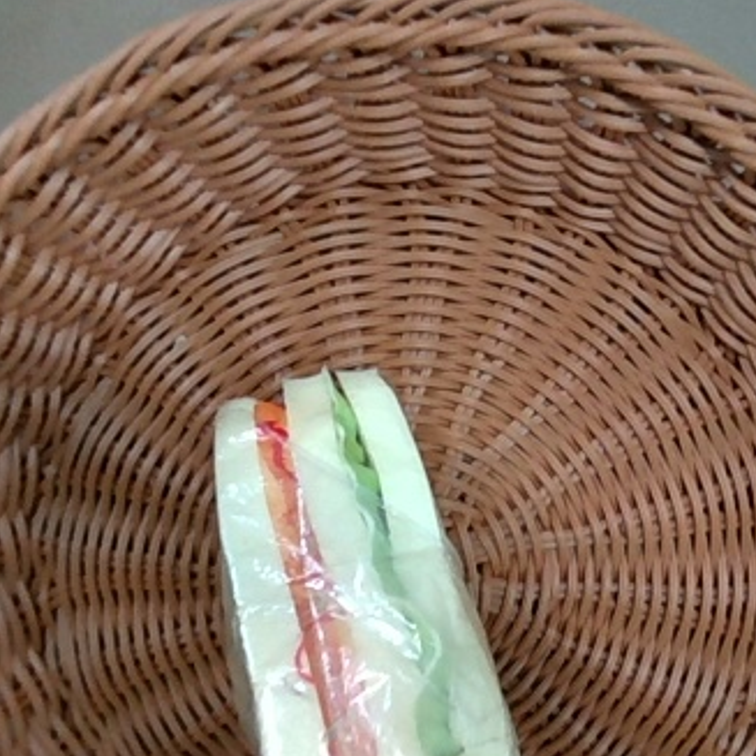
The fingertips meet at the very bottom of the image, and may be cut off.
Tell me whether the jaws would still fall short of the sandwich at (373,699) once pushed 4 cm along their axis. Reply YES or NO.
NO
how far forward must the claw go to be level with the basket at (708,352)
10.4 cm
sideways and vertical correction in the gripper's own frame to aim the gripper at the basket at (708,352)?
right 9.0 cm, then up 6.6 cm
